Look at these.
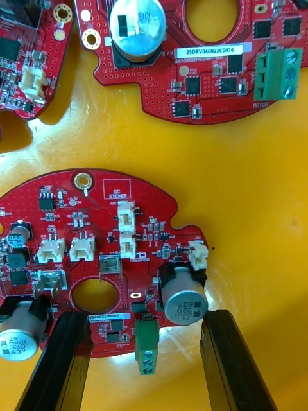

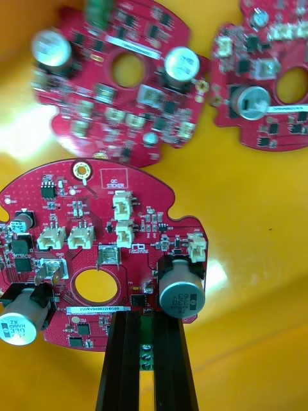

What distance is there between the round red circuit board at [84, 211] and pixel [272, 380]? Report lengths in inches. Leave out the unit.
7.9

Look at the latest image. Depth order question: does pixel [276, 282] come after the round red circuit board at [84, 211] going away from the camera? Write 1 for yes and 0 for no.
1

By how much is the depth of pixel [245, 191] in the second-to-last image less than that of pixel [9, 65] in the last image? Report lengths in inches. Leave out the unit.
1.3

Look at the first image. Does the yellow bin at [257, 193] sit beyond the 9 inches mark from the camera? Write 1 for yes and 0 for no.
0

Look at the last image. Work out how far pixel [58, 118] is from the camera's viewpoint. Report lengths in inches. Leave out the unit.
5.6

